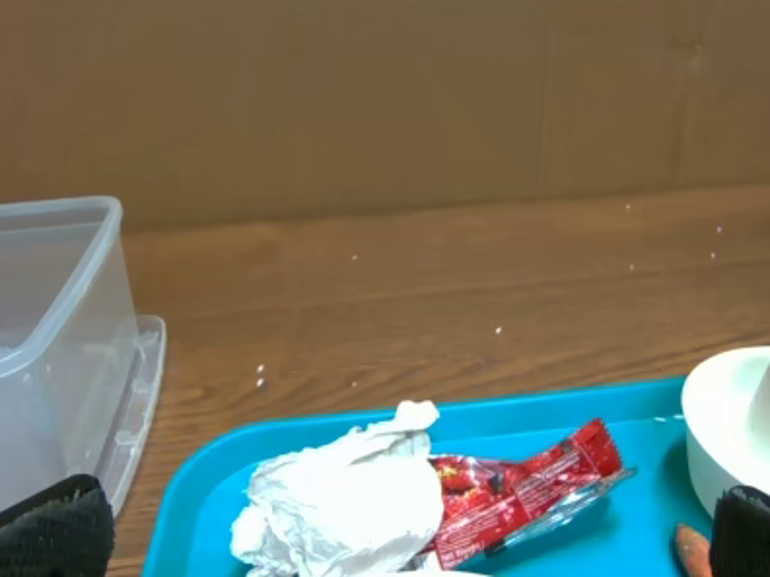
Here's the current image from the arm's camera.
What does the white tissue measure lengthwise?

Best guess, 89 mm.

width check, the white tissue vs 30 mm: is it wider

yes

